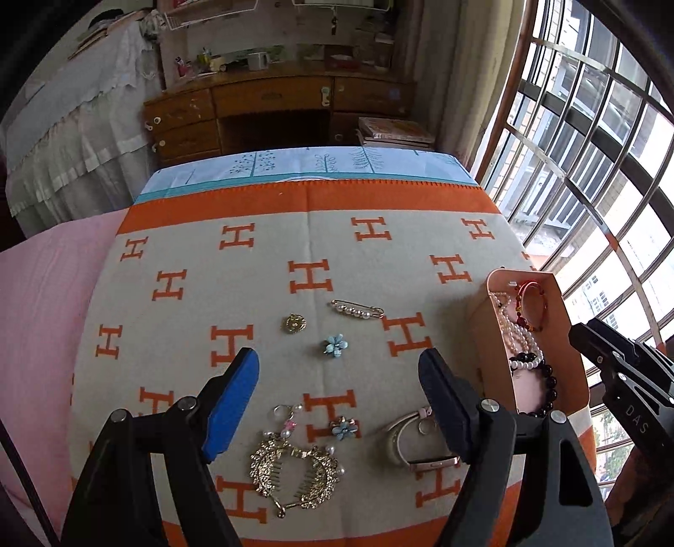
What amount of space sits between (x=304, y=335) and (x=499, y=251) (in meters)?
0.30

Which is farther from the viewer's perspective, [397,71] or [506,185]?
[397,71]

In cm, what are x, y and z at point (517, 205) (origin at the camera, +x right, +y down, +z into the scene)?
(62.7, -27.8, 70.3)

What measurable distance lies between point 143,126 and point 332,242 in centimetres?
122.6

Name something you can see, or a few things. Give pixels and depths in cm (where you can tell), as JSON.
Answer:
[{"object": "round gold brooch", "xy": [294, 323], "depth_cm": 24.7}, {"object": "pearl safety pin", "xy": [357, 309], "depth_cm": 25.6}, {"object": "gold hair comb", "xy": [295, 467], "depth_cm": 17.5}, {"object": "orange-and-grey H-patterned blanket", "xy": [261, 269], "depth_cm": 28.4}, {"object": "pale bangle", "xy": [415, 442]}]

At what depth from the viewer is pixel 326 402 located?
209 millimetres

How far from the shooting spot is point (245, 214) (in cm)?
33.6

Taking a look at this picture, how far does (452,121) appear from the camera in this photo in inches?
24.69

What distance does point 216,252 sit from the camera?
0.30 meters

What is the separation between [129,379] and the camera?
0.20 meters

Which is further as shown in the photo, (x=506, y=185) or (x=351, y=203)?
(x=506, y=185)

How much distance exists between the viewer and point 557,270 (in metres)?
0.56

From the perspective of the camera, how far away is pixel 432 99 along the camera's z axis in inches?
30.02

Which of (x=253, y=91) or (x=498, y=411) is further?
(x=253, y=91)

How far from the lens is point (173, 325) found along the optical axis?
238 millimetres

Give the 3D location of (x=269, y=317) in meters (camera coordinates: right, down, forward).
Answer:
(-0.066, 0.032, 0.253)

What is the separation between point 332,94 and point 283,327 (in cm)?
100.1

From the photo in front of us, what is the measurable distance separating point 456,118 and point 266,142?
2.946 feet
